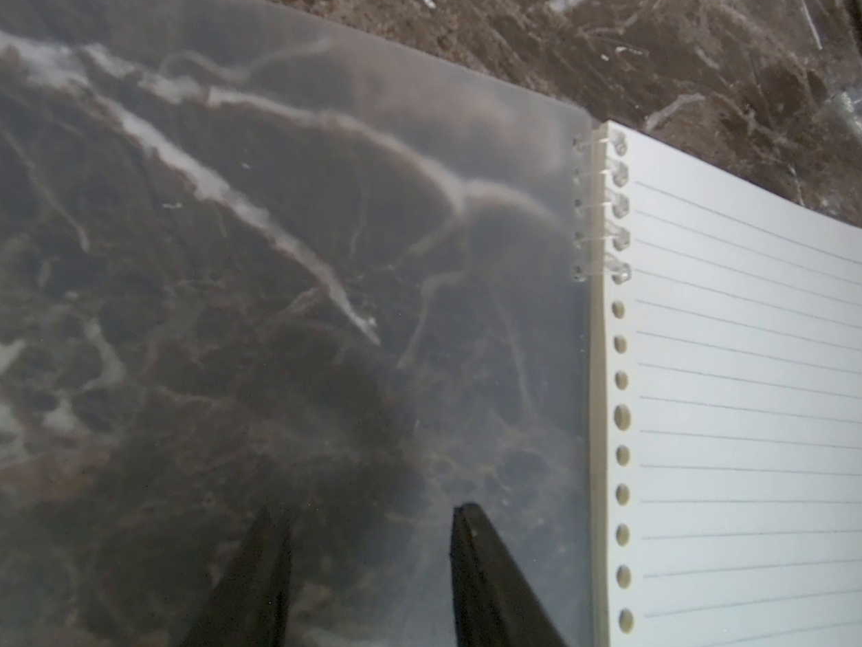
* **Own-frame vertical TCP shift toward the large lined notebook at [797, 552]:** down
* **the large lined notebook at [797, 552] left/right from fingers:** right by 146 mm
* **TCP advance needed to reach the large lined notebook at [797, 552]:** 37 mm
